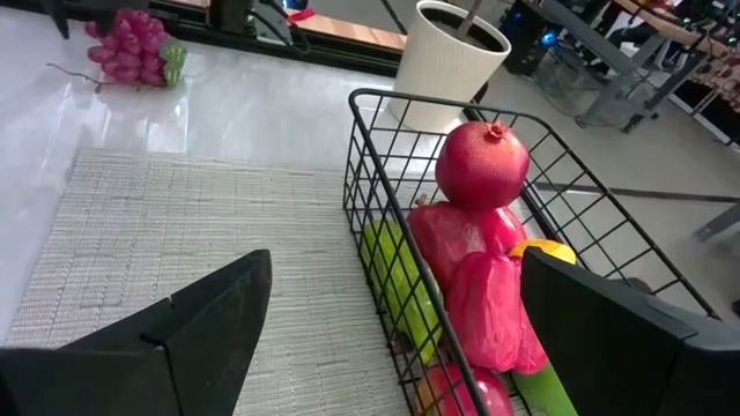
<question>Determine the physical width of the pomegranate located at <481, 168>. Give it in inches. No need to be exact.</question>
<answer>3 in</answer>
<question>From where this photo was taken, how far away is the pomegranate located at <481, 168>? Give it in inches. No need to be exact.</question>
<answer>12 in</answer>
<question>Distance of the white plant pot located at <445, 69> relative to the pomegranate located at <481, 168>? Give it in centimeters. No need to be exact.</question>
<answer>19 cm</answer>
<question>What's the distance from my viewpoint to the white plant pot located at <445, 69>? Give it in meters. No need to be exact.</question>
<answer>0.44 m</answer>
